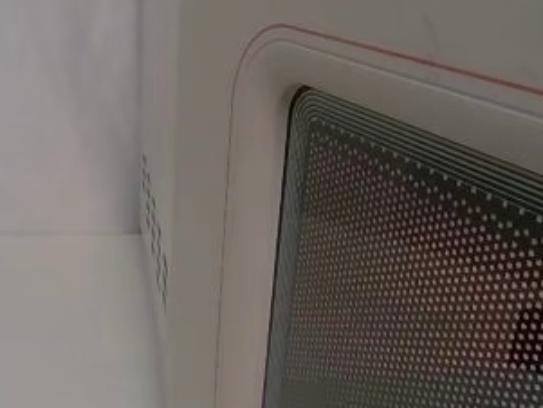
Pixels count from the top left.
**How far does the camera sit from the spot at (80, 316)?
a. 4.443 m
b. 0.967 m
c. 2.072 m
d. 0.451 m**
d.

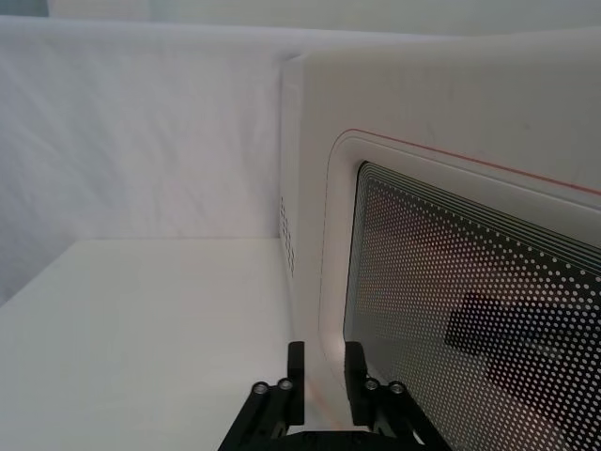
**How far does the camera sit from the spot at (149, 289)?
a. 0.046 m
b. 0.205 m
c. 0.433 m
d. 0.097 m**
c.

